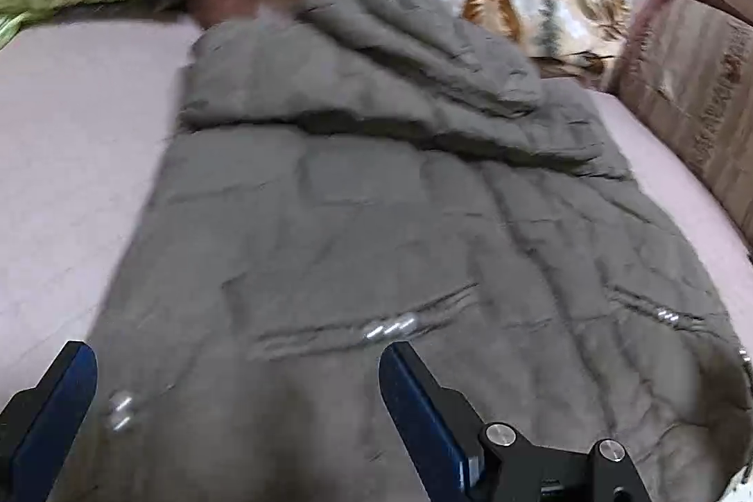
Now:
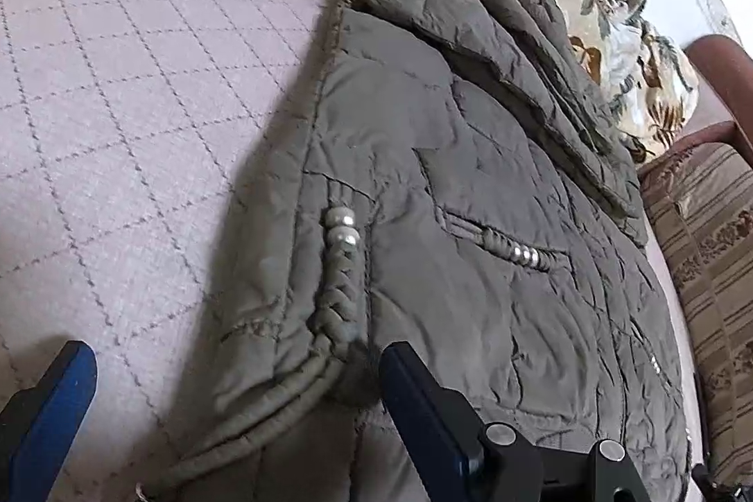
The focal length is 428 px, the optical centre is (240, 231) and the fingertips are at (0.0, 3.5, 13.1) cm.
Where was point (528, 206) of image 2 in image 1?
[397, 261]
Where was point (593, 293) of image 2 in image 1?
[523, 309]
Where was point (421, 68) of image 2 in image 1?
[248, 170]
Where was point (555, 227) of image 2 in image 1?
[446, 262]
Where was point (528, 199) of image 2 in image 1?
[399, 251]
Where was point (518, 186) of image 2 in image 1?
[387, 240]
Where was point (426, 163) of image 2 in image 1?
[235, 294]
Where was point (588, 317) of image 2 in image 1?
[509, 352]
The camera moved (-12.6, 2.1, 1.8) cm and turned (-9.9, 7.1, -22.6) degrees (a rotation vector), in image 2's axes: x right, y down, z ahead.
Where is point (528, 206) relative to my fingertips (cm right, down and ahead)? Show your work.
Same point in image 1: (397, 261)
Lens distortion: too large to triangulate
Depth ≈ 22.5 cm
Right of the camera ≈ 18.2 cm
Down from the camera ≈ -1.6 cm
From the fingertips = (right, down, depth) - fingertips = (18.2, -1.6, 22.5) - (0.0, 3.5, 13.1) = (18.2, -5.1, 9.4) cm
If I closed now, would that point be between the fingertips? no
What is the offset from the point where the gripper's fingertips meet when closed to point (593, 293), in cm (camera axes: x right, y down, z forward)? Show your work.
Same point in image 1: (523, 309)
Lens distortion: too large to triangulate
Depth ≈ 21.8 cm
Right of the camera ≈ 24.4 cm
Down from the camera ≈ 4.3 cm
From the fingertips = (right, down, depth) - fingertips = (24.4, 4.3, 21.8) - (0.0, 3.5, 13.1) = (24.4, 0.8, 8.7) cm
If I closed now, would that point be between the fingertips? no
